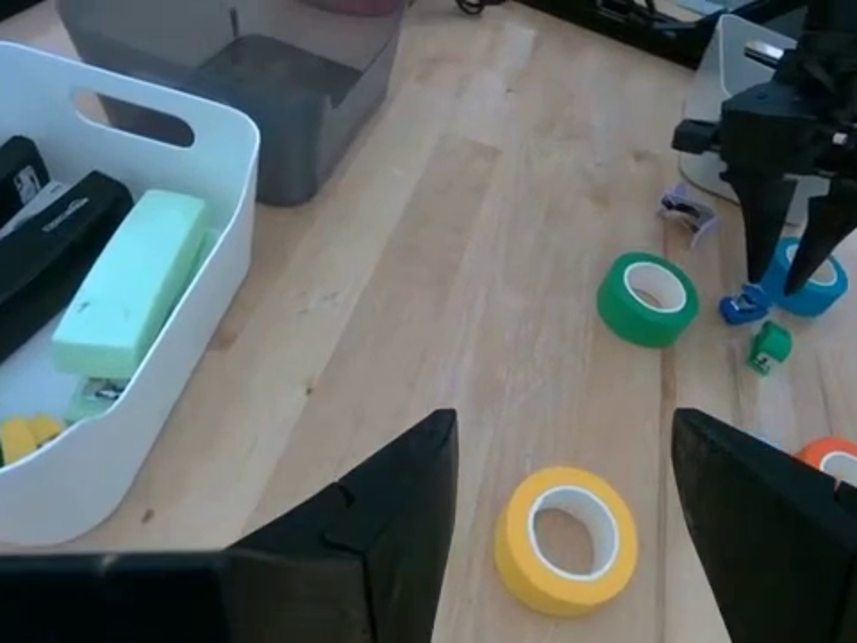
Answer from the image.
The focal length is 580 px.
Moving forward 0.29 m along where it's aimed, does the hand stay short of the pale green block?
no

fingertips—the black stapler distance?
0.262 m

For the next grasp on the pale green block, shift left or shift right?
left

